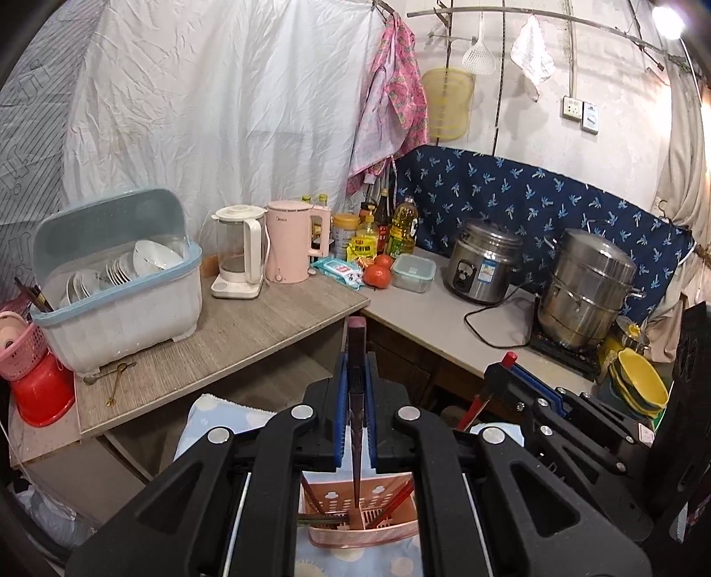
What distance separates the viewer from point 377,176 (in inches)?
45.98

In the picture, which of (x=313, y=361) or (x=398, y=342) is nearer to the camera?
(x=398, y=342)

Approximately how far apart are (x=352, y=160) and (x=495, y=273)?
0.721 m

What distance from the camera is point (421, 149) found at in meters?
1.133

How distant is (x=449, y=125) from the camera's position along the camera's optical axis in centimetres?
108.9

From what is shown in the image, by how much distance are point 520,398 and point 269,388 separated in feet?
2.872

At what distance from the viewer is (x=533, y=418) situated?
0.340ft

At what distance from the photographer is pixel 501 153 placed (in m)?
0.987

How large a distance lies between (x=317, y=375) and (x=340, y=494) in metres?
0.706

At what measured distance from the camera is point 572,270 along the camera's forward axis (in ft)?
1.914

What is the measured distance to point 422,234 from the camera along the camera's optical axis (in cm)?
133.3

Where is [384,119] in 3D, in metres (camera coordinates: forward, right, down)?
(1.032, 0.125, -0.742)

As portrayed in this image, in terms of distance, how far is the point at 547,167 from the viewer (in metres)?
0.869

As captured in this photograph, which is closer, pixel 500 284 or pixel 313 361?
pixel 500 284

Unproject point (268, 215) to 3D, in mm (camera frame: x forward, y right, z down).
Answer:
(737, -252, -210)

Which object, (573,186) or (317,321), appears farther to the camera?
(573,186)

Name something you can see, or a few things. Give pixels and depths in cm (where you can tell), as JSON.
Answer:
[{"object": "lamp", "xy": [665, 19]}, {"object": "white sheet", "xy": [213, 111], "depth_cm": 55.0}]

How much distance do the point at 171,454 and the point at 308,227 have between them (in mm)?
802
